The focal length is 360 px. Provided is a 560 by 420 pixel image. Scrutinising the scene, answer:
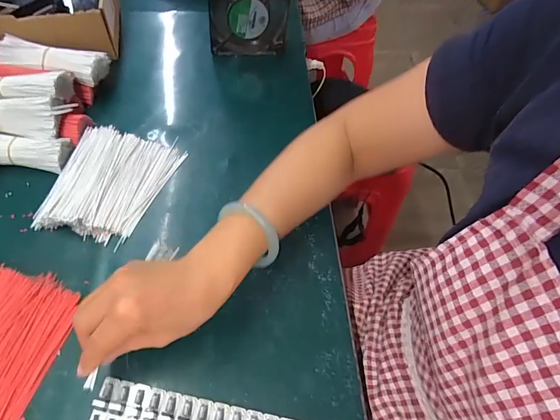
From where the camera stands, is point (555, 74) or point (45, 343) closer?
point (555, 74)

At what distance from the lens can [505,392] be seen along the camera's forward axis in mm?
225

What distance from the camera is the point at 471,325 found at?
0.247 metres

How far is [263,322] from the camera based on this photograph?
359 millimetres

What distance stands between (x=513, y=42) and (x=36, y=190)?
1.610ft

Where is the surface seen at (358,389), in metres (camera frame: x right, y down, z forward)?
(0.070, 0.168, 0.332)

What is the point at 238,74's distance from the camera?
0.632 metres

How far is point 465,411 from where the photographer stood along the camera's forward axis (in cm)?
26.1

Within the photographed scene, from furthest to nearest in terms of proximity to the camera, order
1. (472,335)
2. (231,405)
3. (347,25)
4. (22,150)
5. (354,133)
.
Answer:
1. (347,25)
2. (22,150)
3. (354,133)
4. (231,405)
5. (472,335)

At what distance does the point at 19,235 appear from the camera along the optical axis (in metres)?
0.377

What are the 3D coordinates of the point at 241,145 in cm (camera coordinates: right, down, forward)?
(-5.8, -8.9, 50.9)

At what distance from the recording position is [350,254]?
1017 mm

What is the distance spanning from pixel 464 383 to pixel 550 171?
146 millimetres

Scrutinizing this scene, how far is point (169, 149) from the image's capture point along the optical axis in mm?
477

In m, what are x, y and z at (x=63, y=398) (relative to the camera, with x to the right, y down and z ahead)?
(-0.200, 0.174, 0.292)

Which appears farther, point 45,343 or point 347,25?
point 347,25

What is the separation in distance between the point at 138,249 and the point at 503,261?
0.336m

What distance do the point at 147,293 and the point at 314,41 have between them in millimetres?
1061

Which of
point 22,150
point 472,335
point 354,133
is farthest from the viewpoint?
point 22,150

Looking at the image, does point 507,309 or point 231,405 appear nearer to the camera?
point 507,309

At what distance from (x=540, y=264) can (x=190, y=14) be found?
0.664 m

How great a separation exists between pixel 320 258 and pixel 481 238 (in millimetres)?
187

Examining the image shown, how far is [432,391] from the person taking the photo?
34.2 centimetres
